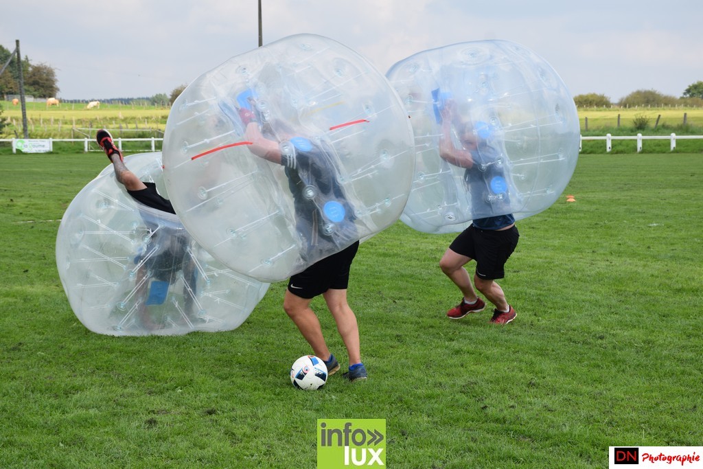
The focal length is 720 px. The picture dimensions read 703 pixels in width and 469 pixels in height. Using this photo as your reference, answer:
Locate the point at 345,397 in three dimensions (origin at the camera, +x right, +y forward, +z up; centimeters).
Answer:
(-4, 475, -108)

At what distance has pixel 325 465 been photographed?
12.5ft

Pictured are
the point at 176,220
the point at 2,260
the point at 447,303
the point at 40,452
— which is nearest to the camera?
the point at 40,452

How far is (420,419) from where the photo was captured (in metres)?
4.34

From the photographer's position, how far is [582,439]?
405cm

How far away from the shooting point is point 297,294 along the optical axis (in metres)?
4.95

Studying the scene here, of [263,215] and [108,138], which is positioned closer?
[263,215]

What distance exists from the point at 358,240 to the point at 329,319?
2286mm

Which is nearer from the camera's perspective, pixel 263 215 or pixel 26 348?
pixel 263 215

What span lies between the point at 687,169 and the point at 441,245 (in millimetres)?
13885

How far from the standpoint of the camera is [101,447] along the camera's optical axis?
3.97 meters

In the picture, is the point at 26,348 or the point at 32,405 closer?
the point at 32,405

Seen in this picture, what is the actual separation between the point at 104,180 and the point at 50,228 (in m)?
6.23

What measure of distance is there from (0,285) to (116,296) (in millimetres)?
2651

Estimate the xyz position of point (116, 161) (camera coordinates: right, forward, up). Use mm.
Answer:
(-1975, 6031, 611)

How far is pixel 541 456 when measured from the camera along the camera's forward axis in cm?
387

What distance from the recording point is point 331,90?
4.45 metres

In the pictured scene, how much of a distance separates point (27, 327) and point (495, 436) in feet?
14.2

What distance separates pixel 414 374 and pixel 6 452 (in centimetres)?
265

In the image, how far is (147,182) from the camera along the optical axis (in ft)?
20.6

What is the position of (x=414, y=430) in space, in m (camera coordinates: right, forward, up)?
(0.37, 4.19, -1.15)

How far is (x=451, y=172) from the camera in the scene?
5.67 m

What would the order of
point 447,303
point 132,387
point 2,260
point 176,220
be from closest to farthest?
point 132,387 < point 176,220 < point 447,303 < point 2,260
